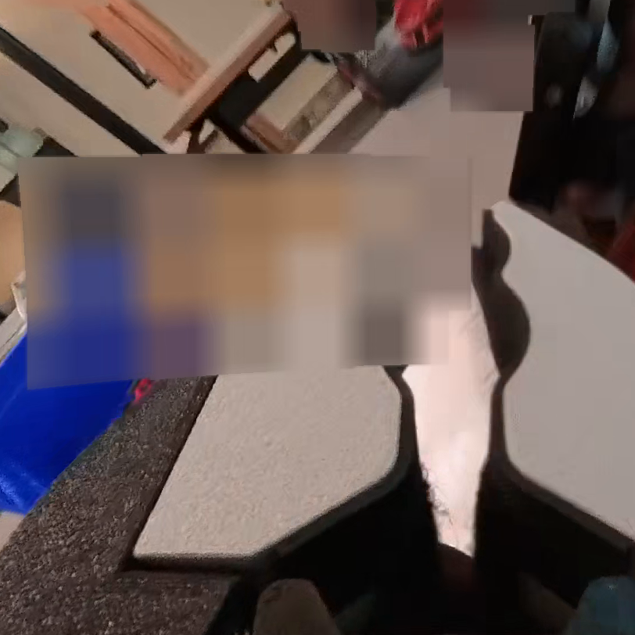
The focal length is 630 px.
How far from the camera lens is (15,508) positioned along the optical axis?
396 mm

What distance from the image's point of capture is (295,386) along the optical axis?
0.287 ft

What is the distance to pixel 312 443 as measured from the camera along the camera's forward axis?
7.9 cm

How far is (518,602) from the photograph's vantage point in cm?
18.6

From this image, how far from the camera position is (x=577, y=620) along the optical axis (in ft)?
0.185

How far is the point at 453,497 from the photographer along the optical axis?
240 mm

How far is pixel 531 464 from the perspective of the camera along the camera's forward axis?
71 mm

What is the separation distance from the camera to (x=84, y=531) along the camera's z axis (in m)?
0.076

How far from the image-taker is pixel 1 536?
663 mm
